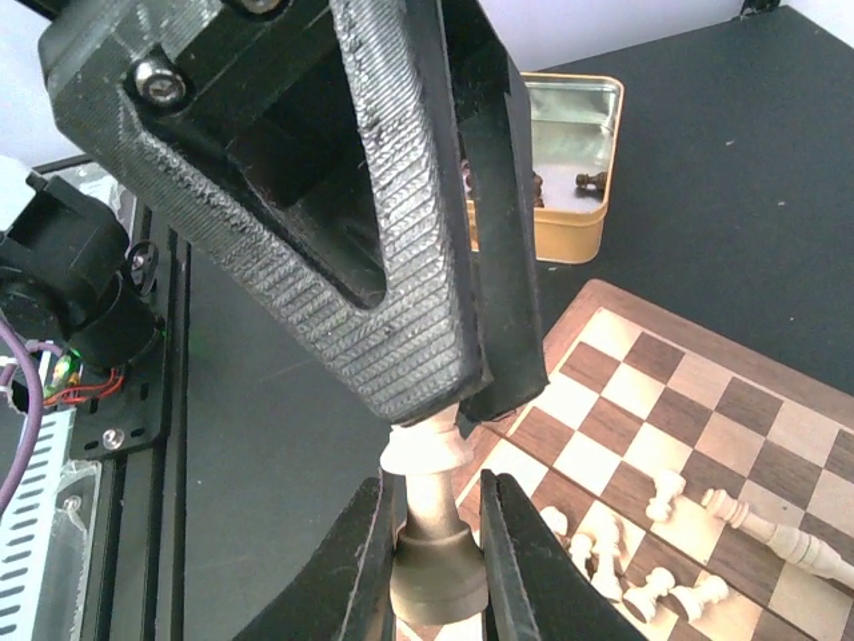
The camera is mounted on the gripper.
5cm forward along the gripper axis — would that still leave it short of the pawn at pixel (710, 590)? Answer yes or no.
Yes.

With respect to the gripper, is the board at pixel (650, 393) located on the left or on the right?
right

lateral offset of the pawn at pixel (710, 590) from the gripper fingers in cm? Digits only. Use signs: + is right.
14.1

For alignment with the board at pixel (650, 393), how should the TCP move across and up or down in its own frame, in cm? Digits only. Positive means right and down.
(13.9, 11.4)

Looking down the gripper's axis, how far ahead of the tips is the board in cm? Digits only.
21.0

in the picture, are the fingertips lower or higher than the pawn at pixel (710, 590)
Higher.

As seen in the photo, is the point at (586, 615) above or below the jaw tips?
Below.

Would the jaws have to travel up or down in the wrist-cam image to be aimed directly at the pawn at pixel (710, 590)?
down

